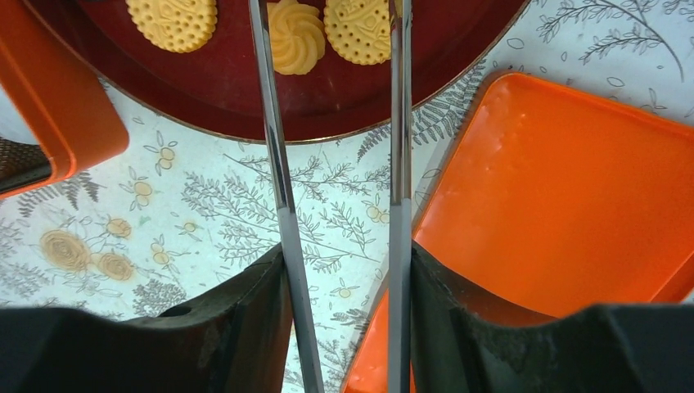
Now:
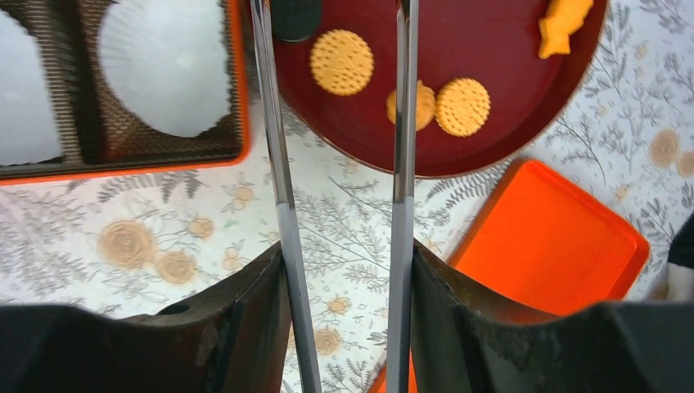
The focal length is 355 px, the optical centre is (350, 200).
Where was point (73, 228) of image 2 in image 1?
[17, 243]
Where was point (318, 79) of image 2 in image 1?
[150, 39]
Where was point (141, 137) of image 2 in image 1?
[15, 152]
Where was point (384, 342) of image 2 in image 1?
[352, 324]
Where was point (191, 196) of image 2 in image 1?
[95, 200]
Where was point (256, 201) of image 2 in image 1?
[158, 194]
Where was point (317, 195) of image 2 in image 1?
[219, 177]
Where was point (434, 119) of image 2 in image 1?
[329, 47]
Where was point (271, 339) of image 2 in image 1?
on the gripper
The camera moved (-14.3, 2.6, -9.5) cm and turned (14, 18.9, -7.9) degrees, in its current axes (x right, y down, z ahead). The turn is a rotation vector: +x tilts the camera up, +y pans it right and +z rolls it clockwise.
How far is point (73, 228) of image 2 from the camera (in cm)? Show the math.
Match in image 1: (17, 243)
Lens distortion: small
With the camera's turn undone = (17, 243) rotated by (-14, -18.9, 7.9) degrees = (-374, 299)
Disparity in x = -374 - 73 = -447 px
Pixels from centre = -374 - 350 = -724 px
Depth = (focal length * move right - pixels from centre * move ahead) / disparity = (355 * (-14.3) - (-724) * (-9.5)) / (-447) = (-5076.5 - 6878) / (-447) = -11954.5 / (-447) = 26.7 cm
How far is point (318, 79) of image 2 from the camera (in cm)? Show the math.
Match in image 1: (150, 39)
Lens distortion: small
With the camera's turn undone = (150, 39) rotated by (-14, -18.9, 7.9) degrees = (12, 69)
Disparity in x = 12 - 318 = -306 px
Pixels from centre = 12 - 350 = -338 px
Depth = (focal length * move right - pixels from centre * move ahead) / disparity = (355 * (-14.3) - (-338) * (-9.5)) / (-306) = (-5076.5 - 3211) / (-306) = -8287.5 / (-306) = 27.1 cm
